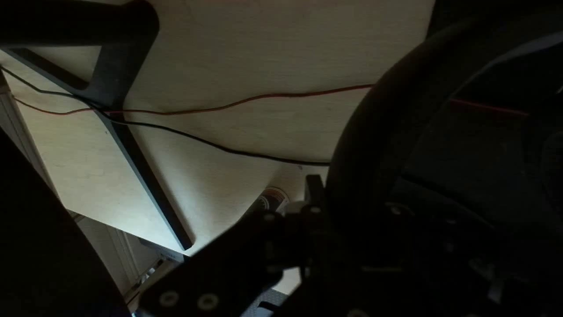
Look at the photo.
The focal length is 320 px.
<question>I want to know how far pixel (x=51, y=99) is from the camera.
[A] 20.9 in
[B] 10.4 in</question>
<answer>A</answer>
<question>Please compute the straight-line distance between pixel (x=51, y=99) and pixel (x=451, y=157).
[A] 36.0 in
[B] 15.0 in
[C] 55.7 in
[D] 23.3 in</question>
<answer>D</answer>
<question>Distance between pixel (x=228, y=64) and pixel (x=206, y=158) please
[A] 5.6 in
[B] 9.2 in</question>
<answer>A</answer>
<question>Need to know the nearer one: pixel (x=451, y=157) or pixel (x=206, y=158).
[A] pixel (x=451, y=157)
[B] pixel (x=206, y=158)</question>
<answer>A</answer>
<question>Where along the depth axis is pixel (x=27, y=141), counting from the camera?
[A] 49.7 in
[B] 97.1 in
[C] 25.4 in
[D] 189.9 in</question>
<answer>C</answer>
